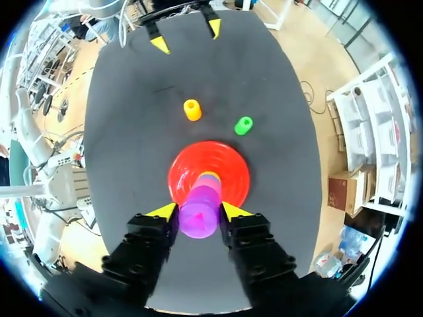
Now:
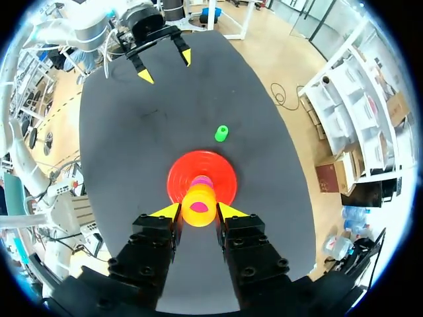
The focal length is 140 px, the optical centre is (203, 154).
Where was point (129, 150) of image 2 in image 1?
[135, 128]
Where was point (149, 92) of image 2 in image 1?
[166, 65]
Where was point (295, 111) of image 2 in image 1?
[320, 115]
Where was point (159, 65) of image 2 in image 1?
[183, 39]
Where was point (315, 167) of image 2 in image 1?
[328, 178]
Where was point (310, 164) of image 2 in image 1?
[326, 174]
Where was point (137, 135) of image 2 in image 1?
[146, 112]
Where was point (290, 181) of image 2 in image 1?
[305, 195]
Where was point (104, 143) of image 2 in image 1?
[111, 117]
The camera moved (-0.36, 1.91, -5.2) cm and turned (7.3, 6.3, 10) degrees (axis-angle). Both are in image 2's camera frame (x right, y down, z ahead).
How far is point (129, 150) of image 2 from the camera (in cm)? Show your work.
In image 1: (135, 128)
Lens distortion: too large to triangulate
Estimated depth: about 35.7 cm
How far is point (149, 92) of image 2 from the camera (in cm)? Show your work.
In image 1: (166, 65)
Lens distortion: too large to triangulate
Estimated depth: about 39.1 cm
